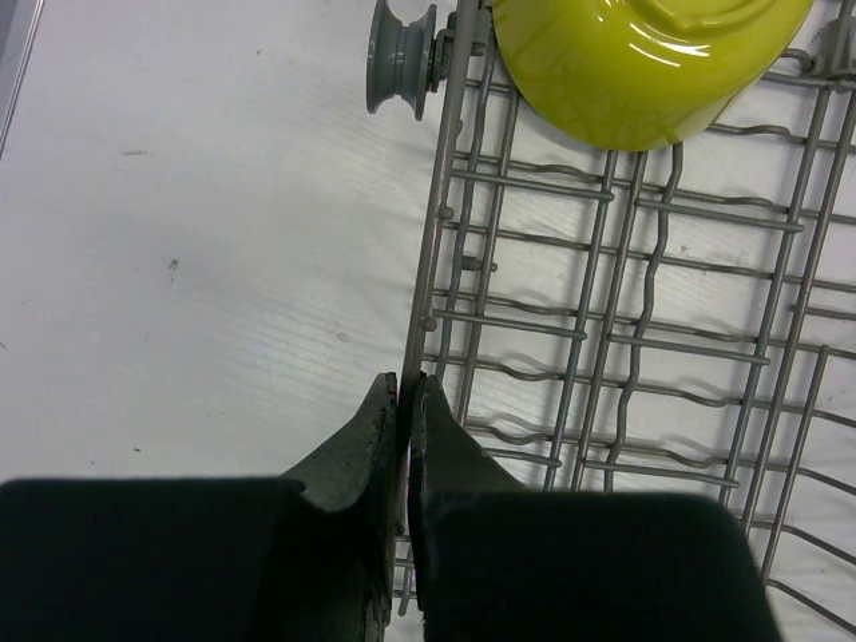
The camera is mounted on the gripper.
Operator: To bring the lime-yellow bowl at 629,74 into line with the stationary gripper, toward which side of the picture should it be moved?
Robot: left
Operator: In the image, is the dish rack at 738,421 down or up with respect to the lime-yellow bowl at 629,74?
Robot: down
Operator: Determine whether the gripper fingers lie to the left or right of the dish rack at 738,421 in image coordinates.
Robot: left
